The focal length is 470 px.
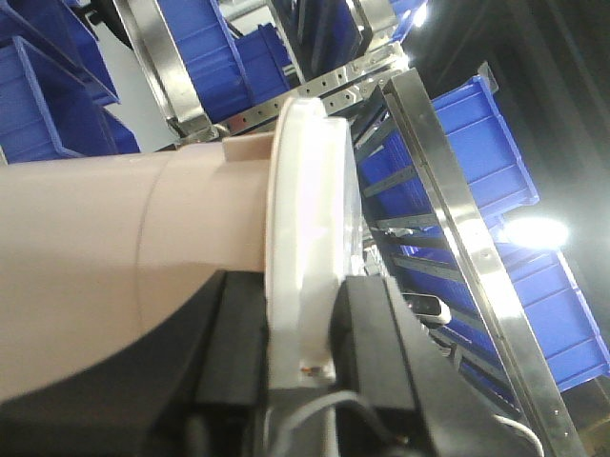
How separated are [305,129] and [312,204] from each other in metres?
0.020

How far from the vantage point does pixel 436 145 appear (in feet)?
3.253

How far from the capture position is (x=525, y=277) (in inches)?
48.93

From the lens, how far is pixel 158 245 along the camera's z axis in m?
0.128

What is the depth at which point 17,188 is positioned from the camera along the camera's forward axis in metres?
0.146

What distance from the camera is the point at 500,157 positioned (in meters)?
1.162

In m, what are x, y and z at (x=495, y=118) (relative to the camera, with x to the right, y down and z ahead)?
(0.483, -0.214, 1.143)

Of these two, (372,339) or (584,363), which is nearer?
(372,339)

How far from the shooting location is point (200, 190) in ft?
0.442

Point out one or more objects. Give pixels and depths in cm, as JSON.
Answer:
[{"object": "rounded off-white plastic bin", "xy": [115, 258], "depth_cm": 12.8}]

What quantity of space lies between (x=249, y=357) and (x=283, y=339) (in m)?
0.018

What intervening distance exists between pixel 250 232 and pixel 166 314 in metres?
0.030

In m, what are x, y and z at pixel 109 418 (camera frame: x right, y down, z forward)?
(-0.023, 0.026, 0.058)

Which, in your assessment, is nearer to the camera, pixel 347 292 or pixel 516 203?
pixel 347 292

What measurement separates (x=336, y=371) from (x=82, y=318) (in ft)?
0.239

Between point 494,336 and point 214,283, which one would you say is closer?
point 214,283

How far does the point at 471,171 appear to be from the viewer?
1.162 m

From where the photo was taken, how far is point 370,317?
95 millimetres
